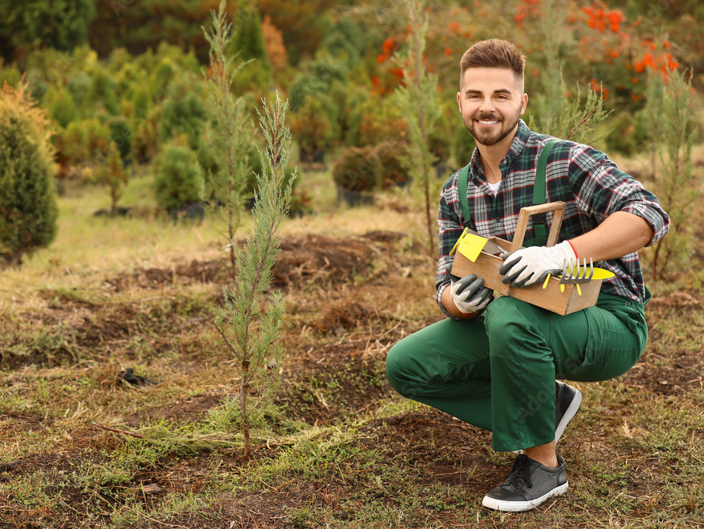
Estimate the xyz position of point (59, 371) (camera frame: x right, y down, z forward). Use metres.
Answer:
(-1.63, 0.60, 3.58)

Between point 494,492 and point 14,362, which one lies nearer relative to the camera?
point 494,492

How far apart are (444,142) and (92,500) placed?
312 inches

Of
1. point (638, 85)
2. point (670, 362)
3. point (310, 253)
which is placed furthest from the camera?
point (638, 85)

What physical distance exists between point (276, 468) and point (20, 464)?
1.03m

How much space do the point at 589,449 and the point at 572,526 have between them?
1.82ft

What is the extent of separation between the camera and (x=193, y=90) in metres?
9.44

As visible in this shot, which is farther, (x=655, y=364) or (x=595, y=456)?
(x=655, y=364)

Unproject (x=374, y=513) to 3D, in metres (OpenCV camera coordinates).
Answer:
(0.08, 0.91, 2.37)

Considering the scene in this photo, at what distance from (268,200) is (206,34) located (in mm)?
2482

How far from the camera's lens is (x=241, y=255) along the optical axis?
2.52 meters

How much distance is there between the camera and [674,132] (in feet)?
16.5

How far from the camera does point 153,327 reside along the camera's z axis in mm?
4343

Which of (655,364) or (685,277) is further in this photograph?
(685,277)

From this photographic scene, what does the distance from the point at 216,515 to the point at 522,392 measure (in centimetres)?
118

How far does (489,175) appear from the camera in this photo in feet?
8.91

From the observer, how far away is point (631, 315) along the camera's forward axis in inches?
99.6

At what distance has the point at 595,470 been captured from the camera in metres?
2.61

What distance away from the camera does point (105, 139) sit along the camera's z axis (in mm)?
9455

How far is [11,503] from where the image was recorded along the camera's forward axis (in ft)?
7.69

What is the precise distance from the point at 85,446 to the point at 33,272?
275 cm

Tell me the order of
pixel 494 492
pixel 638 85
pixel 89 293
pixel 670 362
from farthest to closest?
pixel 638 85 > pixel 89 293 > pixel 670 362 > pixel 494 492

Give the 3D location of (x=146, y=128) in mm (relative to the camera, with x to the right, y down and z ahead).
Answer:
(-3222, -2119, 10050)
